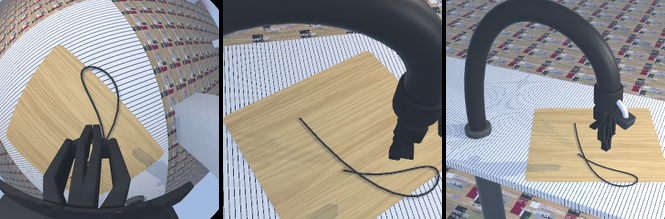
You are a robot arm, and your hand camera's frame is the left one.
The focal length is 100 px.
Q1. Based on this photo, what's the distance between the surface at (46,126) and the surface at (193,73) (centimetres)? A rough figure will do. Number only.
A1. 173

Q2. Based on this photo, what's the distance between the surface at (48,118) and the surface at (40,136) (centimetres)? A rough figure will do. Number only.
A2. 6

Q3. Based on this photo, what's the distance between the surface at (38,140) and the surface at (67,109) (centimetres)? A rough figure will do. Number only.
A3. 13

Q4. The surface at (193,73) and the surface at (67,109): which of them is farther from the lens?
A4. surface at (193,73)

